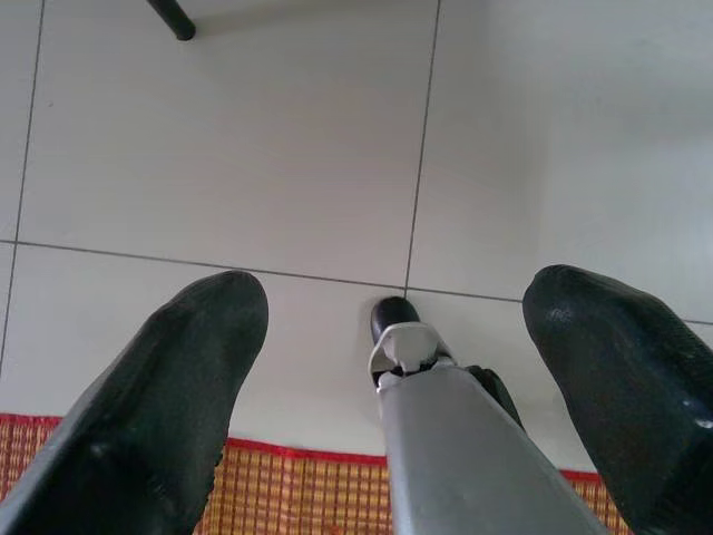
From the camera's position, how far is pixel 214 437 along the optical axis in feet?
0.256

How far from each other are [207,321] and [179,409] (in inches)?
0.61

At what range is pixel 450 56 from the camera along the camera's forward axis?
636 millimetres

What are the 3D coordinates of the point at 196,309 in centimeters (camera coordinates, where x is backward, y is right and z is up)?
(-7.6, -2.8, -0.7)

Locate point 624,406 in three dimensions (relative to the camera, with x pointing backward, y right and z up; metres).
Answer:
(-0.069, 0.040, -0.022)

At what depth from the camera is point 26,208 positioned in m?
0.650

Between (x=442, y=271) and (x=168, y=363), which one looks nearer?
(x=168, y=363)

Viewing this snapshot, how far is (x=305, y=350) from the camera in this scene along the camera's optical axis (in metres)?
0.624

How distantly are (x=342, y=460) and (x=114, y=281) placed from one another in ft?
1.337

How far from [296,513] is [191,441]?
62.6 centimetres

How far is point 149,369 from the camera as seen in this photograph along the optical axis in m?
0.063

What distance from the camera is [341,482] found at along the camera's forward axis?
0.609m

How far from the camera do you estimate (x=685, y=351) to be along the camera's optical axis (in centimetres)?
6.3

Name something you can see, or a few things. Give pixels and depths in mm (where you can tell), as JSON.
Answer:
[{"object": "red-and-yellow woven mat", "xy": [290, 490], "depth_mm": 612}, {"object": "tiled floor", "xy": [280, 144]}]

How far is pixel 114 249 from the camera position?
0.642 m

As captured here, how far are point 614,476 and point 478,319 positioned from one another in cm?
56.2

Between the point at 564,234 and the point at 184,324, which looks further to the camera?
the point at 564,234
